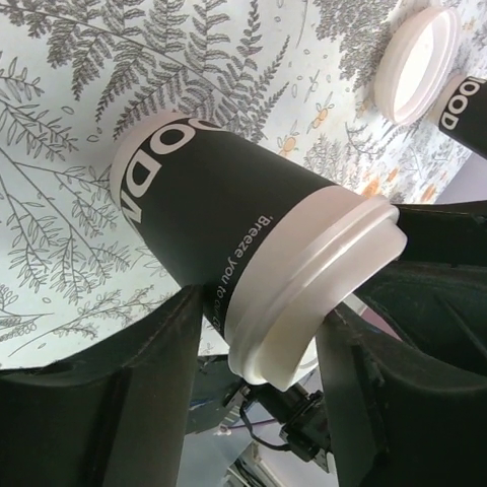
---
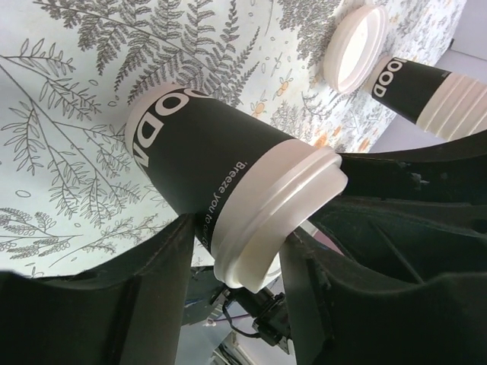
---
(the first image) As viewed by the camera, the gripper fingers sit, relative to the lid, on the left.
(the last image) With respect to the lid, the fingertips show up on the left side of the frame.
